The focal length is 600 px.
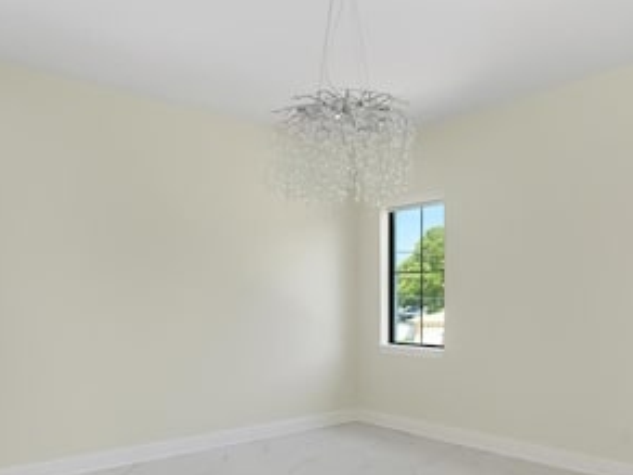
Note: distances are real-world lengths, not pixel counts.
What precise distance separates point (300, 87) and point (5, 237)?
7.44 ft

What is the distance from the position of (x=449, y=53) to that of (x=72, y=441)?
3.71 m

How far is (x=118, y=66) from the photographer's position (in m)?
4.33

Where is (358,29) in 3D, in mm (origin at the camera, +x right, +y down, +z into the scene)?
(264, -1181, 3597)

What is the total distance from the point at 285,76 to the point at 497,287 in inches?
89.9

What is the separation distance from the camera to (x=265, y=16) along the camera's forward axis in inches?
137

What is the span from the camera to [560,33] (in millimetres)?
3567

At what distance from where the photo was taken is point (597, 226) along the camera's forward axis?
4.08 metres

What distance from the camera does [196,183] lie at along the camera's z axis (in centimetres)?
510

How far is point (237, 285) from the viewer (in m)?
5.26

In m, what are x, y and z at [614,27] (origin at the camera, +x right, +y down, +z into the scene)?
(1.74, -1.20, 3.46)

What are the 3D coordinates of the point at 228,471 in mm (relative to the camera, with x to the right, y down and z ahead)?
(-617, 1690, 4221)

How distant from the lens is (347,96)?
314cm

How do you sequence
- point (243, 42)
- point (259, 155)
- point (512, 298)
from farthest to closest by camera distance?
point (259, 155)
point (512, 298)
point (243, 42)

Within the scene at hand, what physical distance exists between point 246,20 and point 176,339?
2.54 m

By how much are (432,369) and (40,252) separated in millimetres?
3239

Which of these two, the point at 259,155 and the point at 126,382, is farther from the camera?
the point at 259,155

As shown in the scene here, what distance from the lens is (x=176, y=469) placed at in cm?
430

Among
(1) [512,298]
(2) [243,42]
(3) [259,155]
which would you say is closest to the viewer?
(2) [243,42]

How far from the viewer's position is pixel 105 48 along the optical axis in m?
4.05

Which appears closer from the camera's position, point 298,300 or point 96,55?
point 96,55

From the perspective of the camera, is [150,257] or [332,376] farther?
[332,376]

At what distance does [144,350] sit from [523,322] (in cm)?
296
